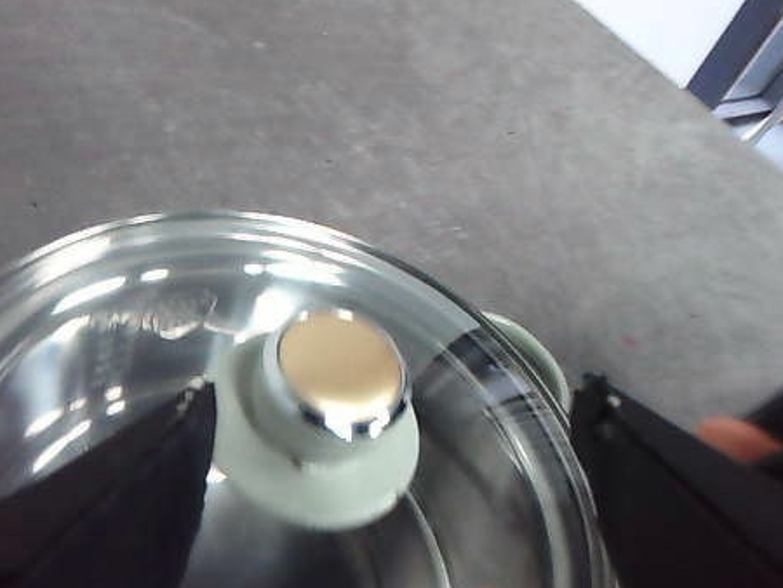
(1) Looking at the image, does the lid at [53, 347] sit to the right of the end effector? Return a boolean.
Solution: False
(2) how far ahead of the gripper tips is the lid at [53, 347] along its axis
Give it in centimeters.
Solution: 14.9
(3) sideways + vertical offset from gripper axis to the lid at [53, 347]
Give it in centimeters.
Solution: left: 12.8, down: 6.8
